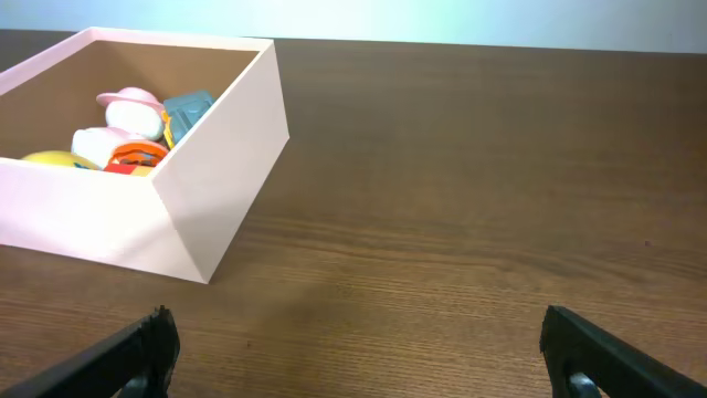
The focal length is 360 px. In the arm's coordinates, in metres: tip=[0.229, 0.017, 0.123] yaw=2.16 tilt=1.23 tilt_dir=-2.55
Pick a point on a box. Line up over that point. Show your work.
Box: at (111, 221)
Going straight down, the gripper lands: below the picture
Offset right in the picture ≈ -0.149 m
Offset up in the picture ≈ 0.104 m
Picture right, in the arm's axes = (cos(yaw), sin(yaw)) = (cos(2.16), sin(2.16)) = (-0.556, 0.831)
Picture up, in the arm's axes = (-sin(yaw), cos(yaw)) = (-0.831, -0.556)
Move = offset right × picture right + offset up × picture up = -0.149 × (-0.556, 0.831) + 0.104 × (-0.831, -0.556) = (-0.004, -0.182) m
Goal = tip + move = (0.229, 0.017) + (-0.004, -0.182) = (0.225, -0.165) m
Distance to move = √((-0.004)² + (-0.182)²) = 0.182 m
Lined up before the move (within 0.02 m)? 0.182 ≥ 0.02, so no
